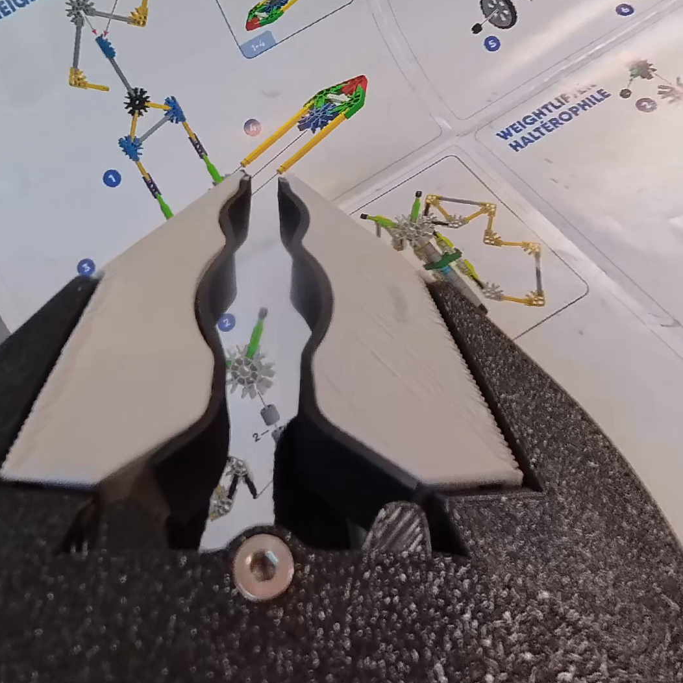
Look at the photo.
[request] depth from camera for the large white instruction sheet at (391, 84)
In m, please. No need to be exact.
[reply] Approx. 0.20 m
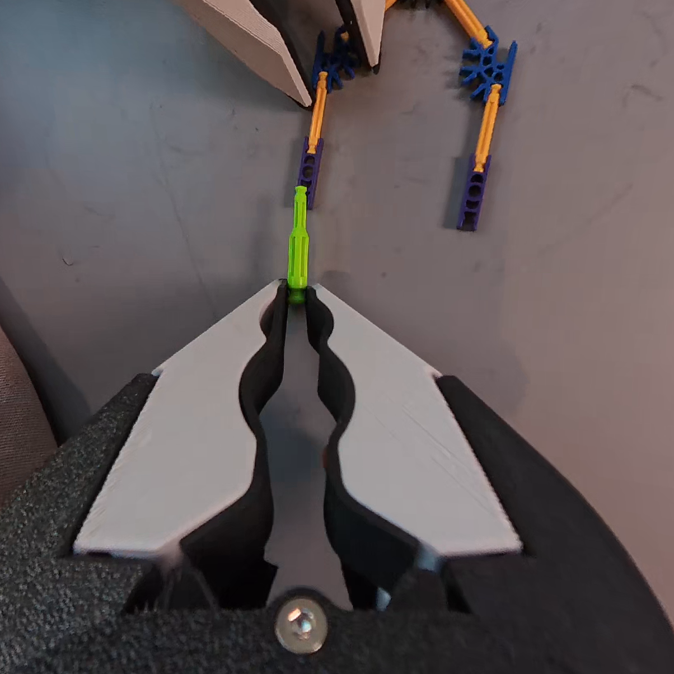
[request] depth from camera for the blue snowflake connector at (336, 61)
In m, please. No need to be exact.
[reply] Approx. 0.15 m
